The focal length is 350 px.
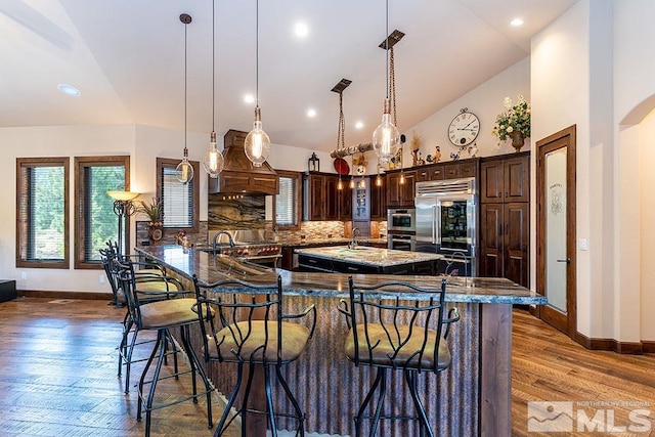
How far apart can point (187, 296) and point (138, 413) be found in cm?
107

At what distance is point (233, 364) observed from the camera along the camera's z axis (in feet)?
7.70

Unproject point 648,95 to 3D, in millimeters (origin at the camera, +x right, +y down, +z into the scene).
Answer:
(2912, -1115, 3143)

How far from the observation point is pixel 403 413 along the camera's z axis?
2.04 meters

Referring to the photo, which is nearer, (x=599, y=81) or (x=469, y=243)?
(x=599, y=81)

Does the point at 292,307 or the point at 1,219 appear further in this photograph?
the point at 1,219

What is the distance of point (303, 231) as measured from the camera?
24.4 feet

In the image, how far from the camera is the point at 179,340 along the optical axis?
3.44m

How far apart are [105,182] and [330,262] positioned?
160 inches

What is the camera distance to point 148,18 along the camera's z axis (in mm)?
3830

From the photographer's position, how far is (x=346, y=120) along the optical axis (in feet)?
21.5

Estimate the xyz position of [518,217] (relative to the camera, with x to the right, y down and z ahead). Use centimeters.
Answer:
(280, -1, 507)

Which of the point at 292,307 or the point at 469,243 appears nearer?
the point at 292,307

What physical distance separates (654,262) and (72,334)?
650 centimetres

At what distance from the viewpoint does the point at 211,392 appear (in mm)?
2562

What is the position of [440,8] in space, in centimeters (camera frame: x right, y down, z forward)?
(139, -258, 425)

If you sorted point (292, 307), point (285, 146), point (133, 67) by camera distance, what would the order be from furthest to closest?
1. point (285, 146)
2. point (133, 67)
3. point (292, 307)

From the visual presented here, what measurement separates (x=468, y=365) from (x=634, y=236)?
112 inches

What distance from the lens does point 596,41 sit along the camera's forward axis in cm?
364

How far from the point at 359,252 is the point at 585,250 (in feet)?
8.43

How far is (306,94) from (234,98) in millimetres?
1132

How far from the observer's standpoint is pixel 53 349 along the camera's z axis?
3.64m

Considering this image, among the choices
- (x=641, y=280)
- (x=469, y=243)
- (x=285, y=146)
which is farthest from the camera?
(x=285, y=146)
